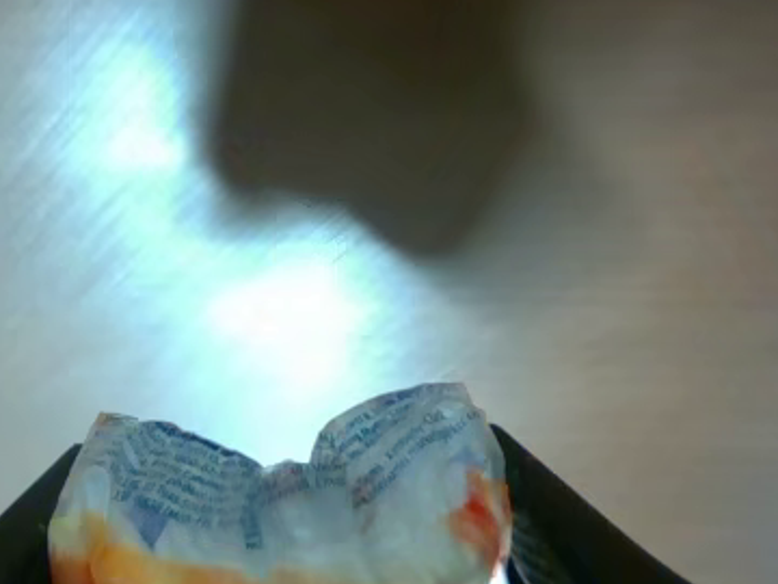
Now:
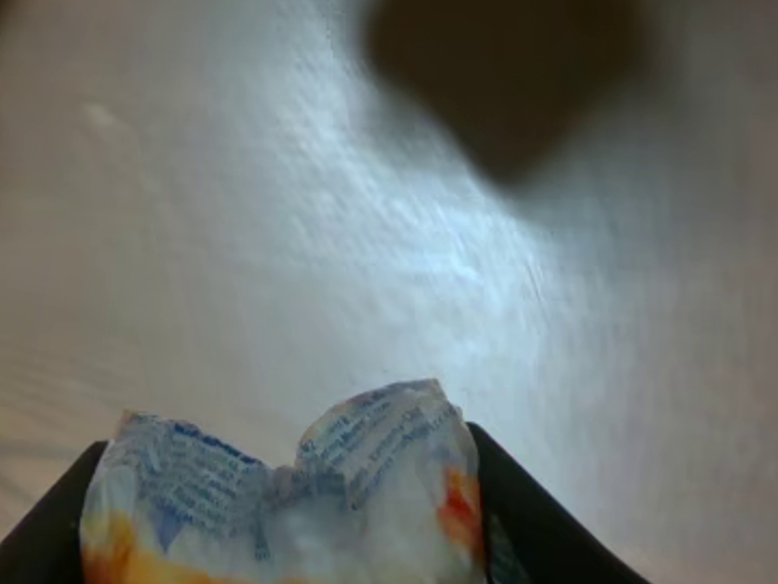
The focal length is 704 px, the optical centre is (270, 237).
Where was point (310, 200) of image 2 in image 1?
out of view
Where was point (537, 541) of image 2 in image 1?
on the gripper
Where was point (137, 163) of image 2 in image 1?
out of view
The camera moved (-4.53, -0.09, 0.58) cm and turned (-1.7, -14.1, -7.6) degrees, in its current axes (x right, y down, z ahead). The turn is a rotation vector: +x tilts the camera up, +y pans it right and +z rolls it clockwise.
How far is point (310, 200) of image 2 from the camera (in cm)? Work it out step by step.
In image 1: out of view, so can't triangulate
Estimated depth: about 14.4 cm
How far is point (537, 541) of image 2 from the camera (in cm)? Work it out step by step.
In image 1: it moves with the camera, so can't triangulate
Estimated depth: about 6.7 cm
